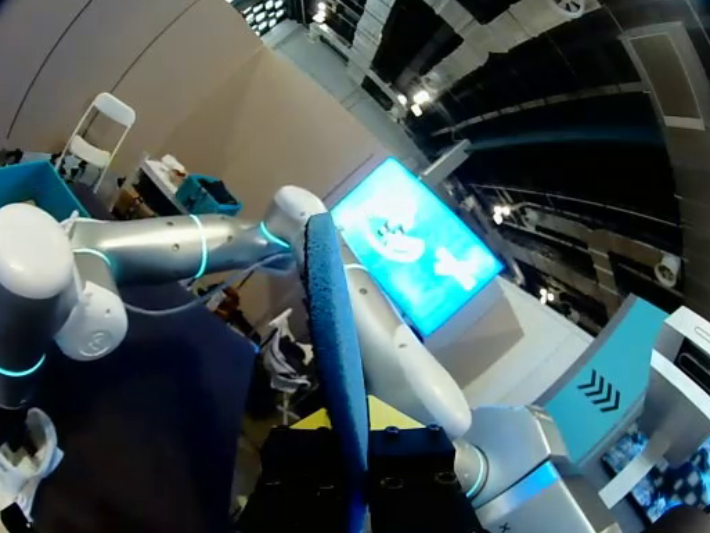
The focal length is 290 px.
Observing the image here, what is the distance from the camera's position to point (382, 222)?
1.86 meters

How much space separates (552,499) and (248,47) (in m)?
3.03

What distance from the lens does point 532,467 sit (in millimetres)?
312

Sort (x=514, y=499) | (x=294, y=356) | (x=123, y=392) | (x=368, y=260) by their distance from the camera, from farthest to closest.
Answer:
1. (x=368, y=260)
2. (x=294, y=356)
3. (x=123, y=392)
4. (x=514, y=499)

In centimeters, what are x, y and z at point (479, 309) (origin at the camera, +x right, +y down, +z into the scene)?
(108.2, 36.3, 236.7)

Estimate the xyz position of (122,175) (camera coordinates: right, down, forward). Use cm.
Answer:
(-220.5, -91.0, 203.4)

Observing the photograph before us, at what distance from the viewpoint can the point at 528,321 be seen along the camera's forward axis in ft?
9.05

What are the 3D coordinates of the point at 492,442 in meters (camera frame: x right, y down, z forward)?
(0.243, 0.309, 0.410)

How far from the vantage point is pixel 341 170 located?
216.9cm

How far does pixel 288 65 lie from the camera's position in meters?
2.02

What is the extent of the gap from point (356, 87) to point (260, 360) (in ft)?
26.10

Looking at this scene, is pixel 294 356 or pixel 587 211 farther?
pixel 587 211

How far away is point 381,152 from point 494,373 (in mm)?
2295

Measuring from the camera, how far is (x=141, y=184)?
1466mm

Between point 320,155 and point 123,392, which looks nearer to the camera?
point 123,392

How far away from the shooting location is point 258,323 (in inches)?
89.41

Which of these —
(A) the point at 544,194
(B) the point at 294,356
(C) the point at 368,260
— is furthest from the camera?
(A) the point at 544,194

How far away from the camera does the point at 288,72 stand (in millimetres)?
2034

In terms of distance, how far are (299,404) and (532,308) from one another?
2.67 meters

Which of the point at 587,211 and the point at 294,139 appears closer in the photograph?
the point at 294,139

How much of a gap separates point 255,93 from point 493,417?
262.2 centimetres

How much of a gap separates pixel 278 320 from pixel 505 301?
1944mm

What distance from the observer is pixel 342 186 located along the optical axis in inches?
86.19
